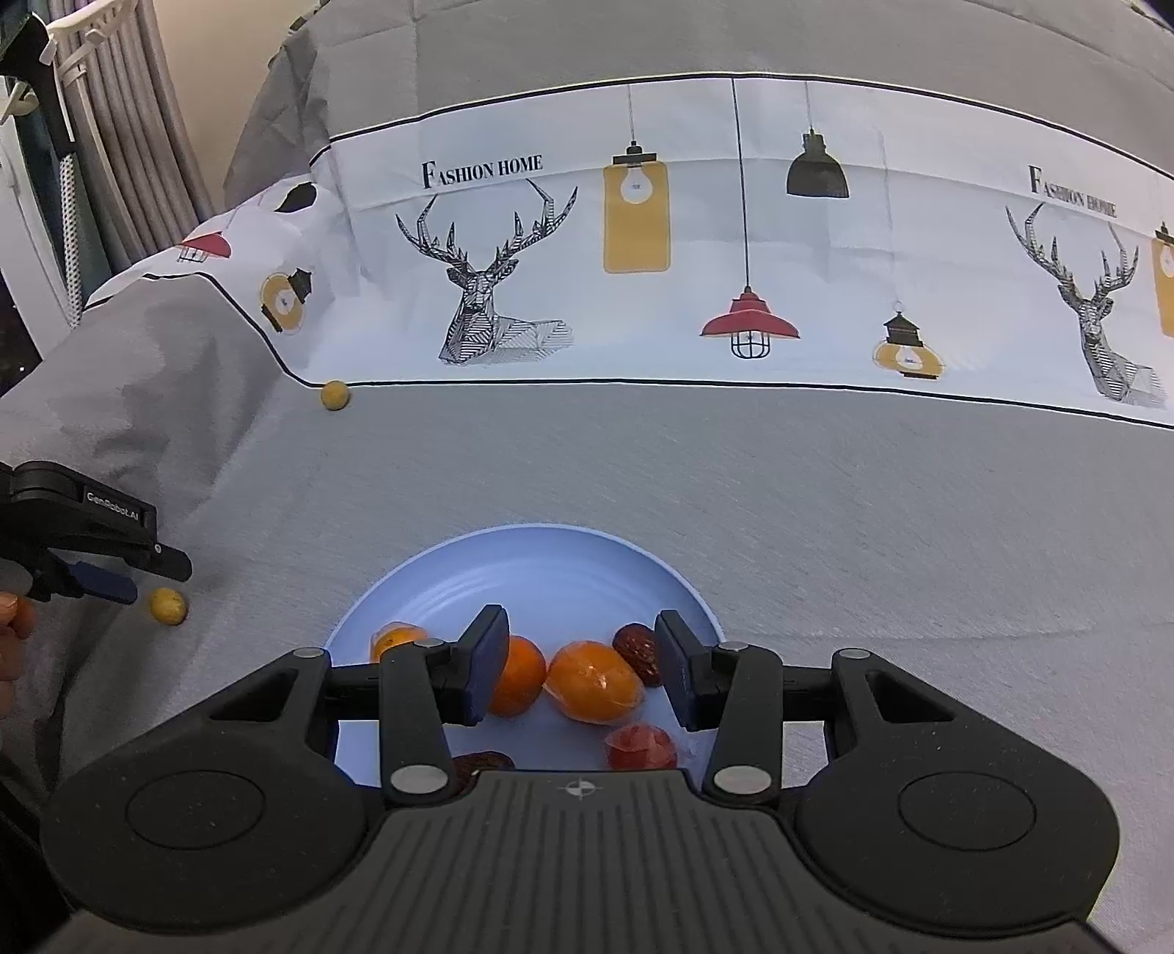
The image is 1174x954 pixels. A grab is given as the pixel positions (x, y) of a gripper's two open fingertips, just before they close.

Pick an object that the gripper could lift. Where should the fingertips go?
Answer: [[308, 411], [369, 394]]

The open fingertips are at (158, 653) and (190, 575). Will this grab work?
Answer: Yes

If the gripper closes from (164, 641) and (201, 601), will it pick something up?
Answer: No

